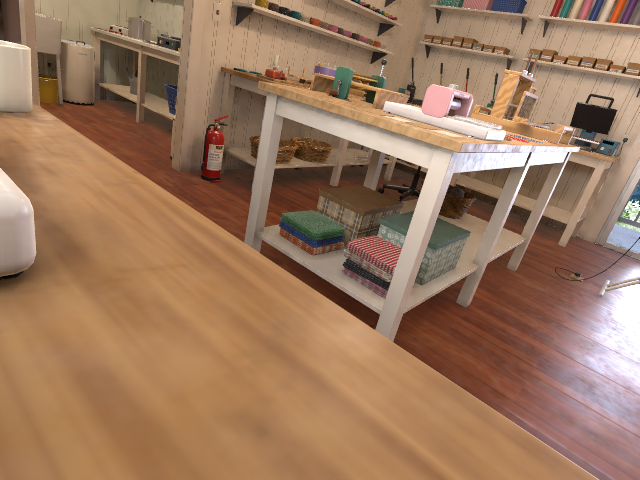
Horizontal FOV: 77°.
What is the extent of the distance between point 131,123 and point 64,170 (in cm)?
451.3

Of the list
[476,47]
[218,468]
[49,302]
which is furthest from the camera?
[476,47]

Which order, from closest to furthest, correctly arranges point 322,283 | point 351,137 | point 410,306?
point 351,137
point 410,306
point 322,283

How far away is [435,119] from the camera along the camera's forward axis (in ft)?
4.699

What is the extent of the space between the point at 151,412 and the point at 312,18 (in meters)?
3.735

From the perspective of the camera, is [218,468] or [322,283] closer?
[218,468]

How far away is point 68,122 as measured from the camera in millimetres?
3883

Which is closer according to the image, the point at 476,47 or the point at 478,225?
the point at 478,225

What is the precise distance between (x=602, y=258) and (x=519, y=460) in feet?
13.729

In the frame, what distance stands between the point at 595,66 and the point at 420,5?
202.3 centimetres

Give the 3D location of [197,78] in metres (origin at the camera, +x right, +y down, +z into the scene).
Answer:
(-0.920, -1.213, 3.020)

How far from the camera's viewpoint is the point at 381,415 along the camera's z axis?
0.222m

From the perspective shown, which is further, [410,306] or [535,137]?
[535,137]

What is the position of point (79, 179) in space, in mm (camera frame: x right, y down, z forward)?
(-261, -66, 436)

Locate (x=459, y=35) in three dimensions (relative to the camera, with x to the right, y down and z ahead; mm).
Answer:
(1587, -2326, 4574)

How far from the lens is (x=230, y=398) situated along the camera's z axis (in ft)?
0.689

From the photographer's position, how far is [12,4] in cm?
196.3

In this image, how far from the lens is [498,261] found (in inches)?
116.42

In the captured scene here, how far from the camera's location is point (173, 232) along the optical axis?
36.9 cm

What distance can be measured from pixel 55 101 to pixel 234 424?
17.825ft

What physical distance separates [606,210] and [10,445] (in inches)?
188.50

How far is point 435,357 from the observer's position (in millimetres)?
1711

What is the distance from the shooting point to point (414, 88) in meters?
4.684
